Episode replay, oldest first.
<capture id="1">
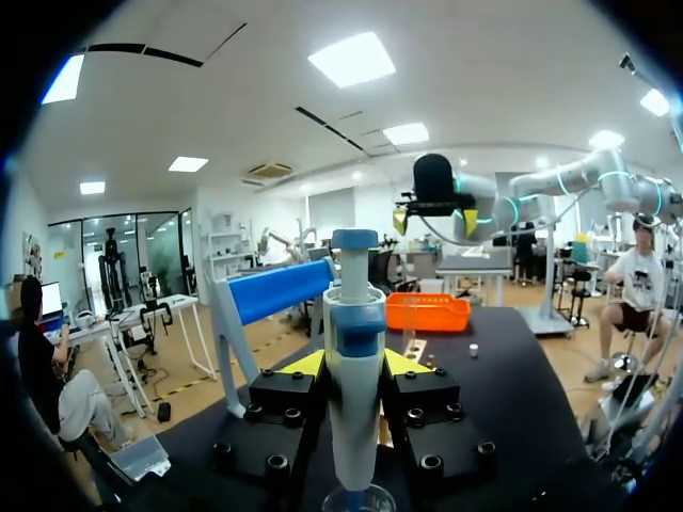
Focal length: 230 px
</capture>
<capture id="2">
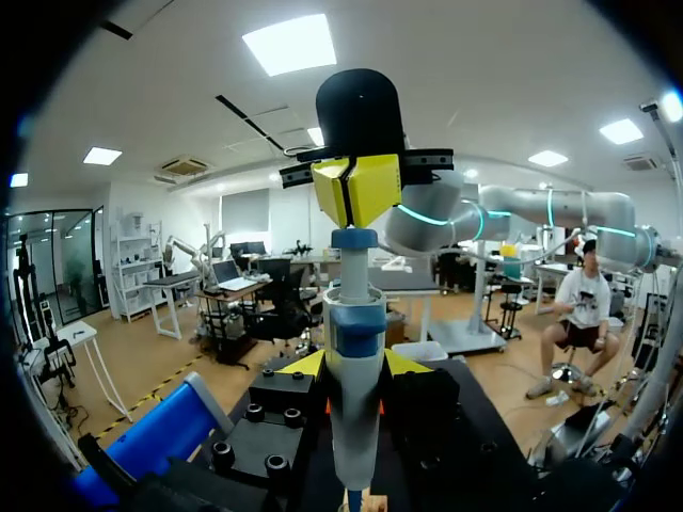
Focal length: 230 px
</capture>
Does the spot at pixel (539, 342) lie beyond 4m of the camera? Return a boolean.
false
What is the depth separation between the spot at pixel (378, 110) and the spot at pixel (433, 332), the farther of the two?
It's 2.24m deeper.
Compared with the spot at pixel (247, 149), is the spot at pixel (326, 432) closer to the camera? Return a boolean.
true
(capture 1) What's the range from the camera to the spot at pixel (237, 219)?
Roughly 4.77m from the viewpoint.
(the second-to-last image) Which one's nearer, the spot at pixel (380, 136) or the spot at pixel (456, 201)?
Going with the spot at pixel (456, 201).
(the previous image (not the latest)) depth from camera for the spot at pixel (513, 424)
Roughly 0.24m.
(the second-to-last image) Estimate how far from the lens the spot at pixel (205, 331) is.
Estimated at 2.66m.
